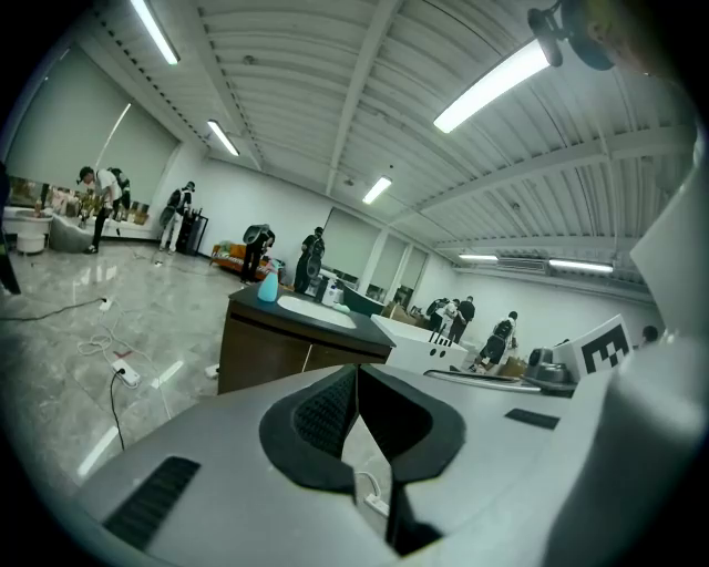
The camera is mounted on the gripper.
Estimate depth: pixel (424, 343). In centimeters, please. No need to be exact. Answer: 189
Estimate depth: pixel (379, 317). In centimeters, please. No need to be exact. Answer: 238
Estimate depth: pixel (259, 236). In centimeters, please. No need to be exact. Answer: 293
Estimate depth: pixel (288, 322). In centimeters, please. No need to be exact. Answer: 65
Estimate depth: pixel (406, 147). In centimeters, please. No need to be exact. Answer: 187
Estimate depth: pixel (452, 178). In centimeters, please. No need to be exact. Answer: 207
